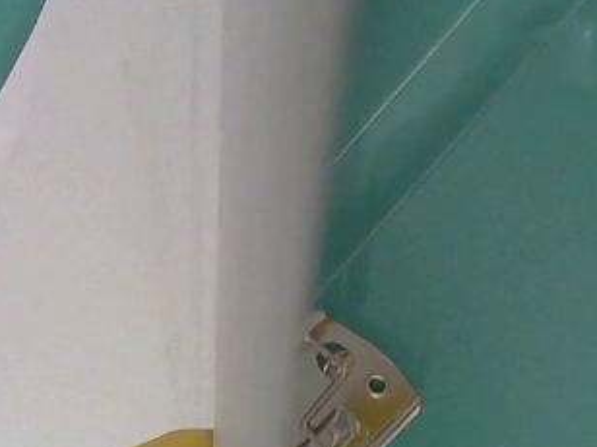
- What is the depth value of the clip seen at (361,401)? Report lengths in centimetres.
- 19.3 centimetres
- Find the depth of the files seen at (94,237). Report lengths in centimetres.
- 20.6 centimetres
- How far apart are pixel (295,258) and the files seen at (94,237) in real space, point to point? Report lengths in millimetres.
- 56 millimetres
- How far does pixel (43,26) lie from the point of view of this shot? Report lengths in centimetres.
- 21.5 centimetres
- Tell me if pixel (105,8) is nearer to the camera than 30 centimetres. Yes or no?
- yes
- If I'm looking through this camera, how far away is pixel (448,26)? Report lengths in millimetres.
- 203 millimetres
